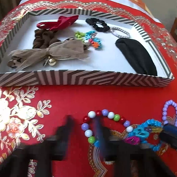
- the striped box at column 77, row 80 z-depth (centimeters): 13.7
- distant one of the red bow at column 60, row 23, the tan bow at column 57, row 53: red bow
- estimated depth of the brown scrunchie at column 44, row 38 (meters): 0.164
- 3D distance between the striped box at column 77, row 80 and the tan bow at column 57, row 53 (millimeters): 56
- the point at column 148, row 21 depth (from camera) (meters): 0.350
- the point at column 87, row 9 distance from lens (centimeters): 28.1
